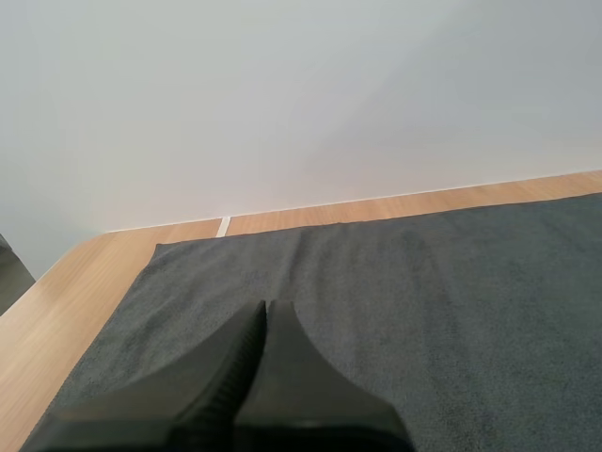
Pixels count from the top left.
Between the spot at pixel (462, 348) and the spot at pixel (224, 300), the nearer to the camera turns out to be the spot at pixel (462, 348).
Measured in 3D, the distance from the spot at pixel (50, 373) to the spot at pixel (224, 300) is 0.15 meters.
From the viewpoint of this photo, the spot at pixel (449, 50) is 0.39 meters away.
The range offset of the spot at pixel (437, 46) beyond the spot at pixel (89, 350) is 0.07 meters.
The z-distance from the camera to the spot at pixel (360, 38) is 0.39 meters.
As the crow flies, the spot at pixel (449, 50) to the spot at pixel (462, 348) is 0.31 meters.
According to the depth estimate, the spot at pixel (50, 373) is 0.31 meters from the camera.
